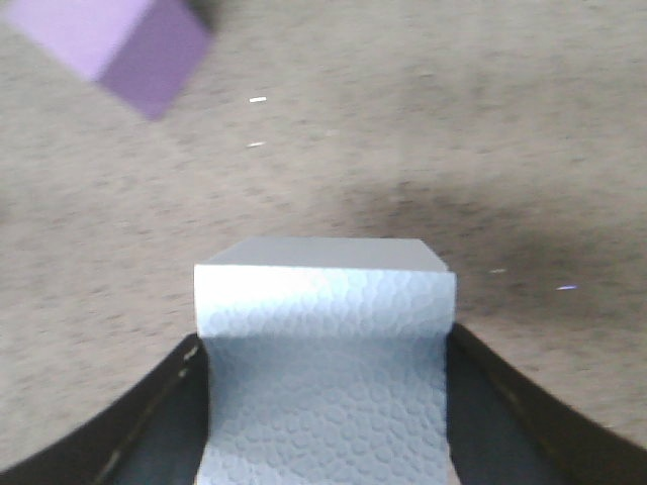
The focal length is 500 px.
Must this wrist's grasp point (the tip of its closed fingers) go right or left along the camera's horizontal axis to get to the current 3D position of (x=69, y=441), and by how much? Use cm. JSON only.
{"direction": "left", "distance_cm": 4.0}

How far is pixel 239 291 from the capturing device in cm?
11.6

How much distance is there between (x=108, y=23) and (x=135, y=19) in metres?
0.013

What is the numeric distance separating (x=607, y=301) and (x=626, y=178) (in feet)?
0.206

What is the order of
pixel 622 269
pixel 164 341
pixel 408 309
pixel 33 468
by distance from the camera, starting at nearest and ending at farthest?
pixel 33 468
pixel 408 309
pixel 622 269
pixel 164 341

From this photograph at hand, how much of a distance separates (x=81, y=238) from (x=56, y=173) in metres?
0.043

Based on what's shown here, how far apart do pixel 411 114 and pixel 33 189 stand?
22.4 centimetres

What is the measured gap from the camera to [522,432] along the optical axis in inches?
2.94

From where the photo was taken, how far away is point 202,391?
0.107m

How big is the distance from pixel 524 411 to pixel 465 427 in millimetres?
25

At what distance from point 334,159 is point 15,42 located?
0.213m

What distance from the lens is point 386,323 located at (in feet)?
0.376

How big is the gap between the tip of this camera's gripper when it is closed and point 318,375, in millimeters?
4

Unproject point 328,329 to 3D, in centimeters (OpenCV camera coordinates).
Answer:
(0.2, 2.3, 11.6)

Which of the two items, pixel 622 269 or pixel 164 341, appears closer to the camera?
pixel 622 269

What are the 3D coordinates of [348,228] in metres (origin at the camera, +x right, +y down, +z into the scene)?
(0.015, -0.001, 0.270)

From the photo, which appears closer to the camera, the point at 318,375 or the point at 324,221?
the point at 318,375

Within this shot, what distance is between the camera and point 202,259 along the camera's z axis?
0.910ft

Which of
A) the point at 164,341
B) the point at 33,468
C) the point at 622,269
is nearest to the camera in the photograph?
the point at 33,468

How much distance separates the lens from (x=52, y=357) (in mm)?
282

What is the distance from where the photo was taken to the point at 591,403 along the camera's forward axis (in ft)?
0.799

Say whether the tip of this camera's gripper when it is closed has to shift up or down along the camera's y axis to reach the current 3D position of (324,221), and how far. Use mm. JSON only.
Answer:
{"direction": "up", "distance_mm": 37}

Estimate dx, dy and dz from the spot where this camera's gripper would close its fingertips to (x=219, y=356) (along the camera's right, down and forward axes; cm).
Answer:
(-2.7, -0.2, 0.2)

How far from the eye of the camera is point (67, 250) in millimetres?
289

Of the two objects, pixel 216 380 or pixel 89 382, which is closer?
pixel 216 380

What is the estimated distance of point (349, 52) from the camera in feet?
0.920

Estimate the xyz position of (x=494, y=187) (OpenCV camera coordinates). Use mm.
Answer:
(91, -23, 261)
